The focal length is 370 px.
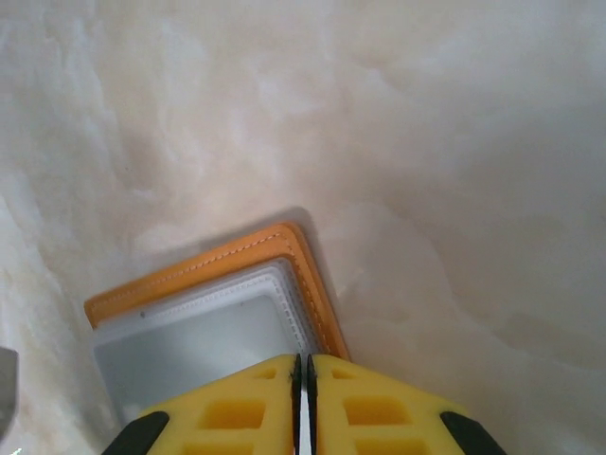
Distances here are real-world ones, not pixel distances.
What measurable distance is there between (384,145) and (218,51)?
58 millimetres

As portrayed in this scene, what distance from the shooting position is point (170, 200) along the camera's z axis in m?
0.13

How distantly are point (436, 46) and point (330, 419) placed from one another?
0.07 metres

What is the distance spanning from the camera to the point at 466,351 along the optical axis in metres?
0.08

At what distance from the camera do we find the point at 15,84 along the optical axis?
0.17 metres

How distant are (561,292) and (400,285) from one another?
0.104ft

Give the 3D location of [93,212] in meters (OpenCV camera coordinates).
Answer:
(-0.087, -0.008, 0.153)

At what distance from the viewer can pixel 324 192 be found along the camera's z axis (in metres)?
0.10

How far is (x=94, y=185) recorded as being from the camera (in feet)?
0.49

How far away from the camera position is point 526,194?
0.235ft

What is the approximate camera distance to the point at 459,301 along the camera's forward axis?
0.267ft

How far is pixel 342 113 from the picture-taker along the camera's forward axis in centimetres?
8.9

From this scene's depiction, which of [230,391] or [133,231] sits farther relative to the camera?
[133,231]

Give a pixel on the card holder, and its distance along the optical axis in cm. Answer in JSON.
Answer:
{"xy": [219, 256], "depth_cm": 11.7}

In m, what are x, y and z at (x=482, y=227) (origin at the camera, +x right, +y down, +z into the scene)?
(0.037, -0.001, 0.077)

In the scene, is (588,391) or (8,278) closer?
(588,391)

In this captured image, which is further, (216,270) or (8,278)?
(8,278)

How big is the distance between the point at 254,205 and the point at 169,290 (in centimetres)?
5.3
